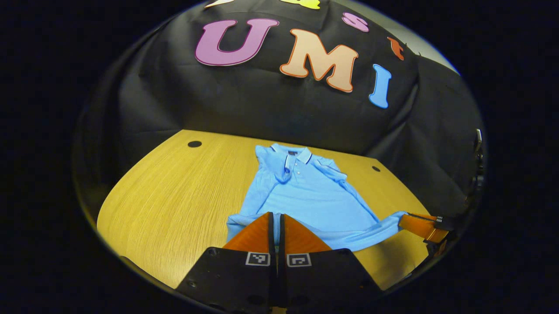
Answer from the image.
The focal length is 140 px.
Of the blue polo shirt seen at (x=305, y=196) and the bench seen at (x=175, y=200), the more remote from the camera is the blue polo shirt.
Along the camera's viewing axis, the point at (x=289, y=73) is 0.429 m out.
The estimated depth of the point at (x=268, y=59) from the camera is 0.384 m.
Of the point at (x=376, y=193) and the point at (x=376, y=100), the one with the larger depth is the point at (x=376, y=100).
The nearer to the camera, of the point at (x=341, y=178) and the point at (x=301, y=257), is the point at (x=301, y=257).
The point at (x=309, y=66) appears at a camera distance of 0.415 m.
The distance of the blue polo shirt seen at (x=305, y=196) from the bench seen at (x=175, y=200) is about 0.290 m.
